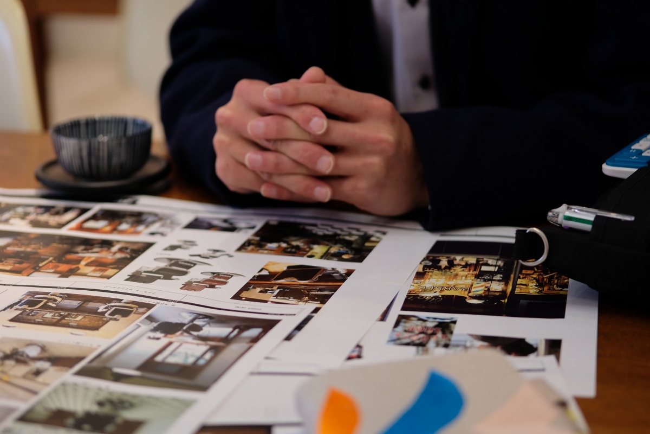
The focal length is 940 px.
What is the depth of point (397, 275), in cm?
70.6
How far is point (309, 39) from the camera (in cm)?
101.2
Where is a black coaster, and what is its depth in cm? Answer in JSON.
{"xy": [111, 187], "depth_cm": 88.0}
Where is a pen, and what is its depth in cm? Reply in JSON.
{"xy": [581, 217], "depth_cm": 65.2}
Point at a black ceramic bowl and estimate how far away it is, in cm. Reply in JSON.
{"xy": [102, 147], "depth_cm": 87.5}
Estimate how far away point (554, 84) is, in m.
0.977
